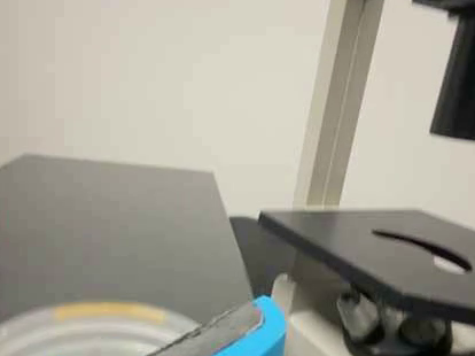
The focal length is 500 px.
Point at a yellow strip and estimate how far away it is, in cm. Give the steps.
Position in the image: (82, 309)
Edges: (55, 310), (165, 313)
Size in the image = sqrt((165 - 55)^2 + (313 - 310)^2) = 110 px
Real size: about 4.7 cm
Distance from the camera = focal length * real size / size in the image = 500 * 4.7 / 110 = 21.4 cm
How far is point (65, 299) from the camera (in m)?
0.274
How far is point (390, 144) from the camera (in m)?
1.076
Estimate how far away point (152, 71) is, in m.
1.009
